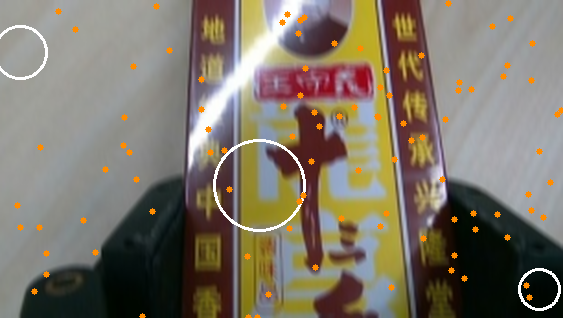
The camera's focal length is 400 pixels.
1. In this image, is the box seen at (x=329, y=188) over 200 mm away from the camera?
No
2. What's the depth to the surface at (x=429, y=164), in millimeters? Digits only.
81
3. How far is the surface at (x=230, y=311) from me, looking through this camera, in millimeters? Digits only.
71
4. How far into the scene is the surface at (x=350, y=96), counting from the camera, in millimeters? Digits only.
86
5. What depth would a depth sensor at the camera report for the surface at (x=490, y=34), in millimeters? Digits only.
133
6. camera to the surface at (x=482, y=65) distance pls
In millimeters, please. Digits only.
129
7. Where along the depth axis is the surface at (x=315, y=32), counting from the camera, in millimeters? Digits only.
93
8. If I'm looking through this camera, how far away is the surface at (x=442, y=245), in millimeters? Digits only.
75
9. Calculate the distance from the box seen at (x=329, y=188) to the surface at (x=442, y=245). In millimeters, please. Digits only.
24
